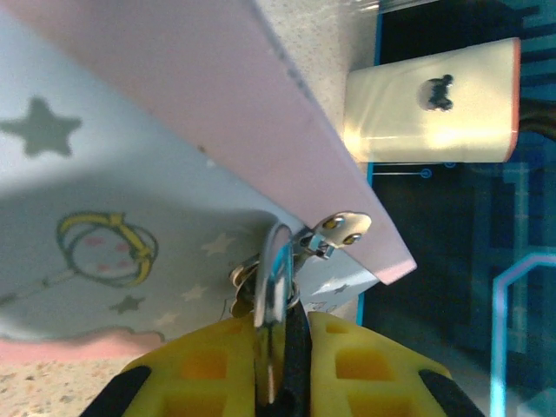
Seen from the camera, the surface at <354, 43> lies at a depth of 50.9 cm.
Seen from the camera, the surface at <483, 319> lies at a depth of 53.5 cm.
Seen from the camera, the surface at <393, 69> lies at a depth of 44.8 cm.
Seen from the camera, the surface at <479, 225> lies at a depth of 55.7 cm.
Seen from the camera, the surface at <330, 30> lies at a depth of 42.1 cm.
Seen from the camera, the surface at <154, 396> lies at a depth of 5.6 cm.
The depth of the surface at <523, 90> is 55.8 cm.
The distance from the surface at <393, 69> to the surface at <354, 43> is 9.7 cm.
